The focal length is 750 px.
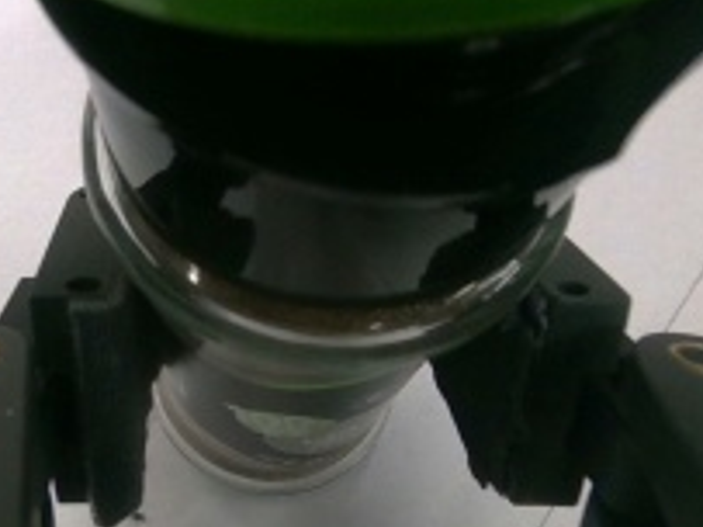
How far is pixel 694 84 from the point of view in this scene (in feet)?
0.586

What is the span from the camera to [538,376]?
0.065m

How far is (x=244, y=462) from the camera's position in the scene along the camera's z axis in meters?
0.100

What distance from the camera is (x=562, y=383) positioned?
0.216 feet

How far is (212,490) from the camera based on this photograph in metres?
0.125

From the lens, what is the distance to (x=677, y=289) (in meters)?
0.156

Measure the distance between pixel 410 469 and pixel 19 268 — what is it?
3.20 inches

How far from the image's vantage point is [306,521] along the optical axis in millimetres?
125

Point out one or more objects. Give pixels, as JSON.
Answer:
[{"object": "small glass jar", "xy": [323, 324]}]

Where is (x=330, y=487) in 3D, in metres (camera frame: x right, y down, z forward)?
(-0.004, 0.039, 0.128)

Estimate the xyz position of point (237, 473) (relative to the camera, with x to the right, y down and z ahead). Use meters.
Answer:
(-0.017, 0.031, 0.109)

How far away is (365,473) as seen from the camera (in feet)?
0.428
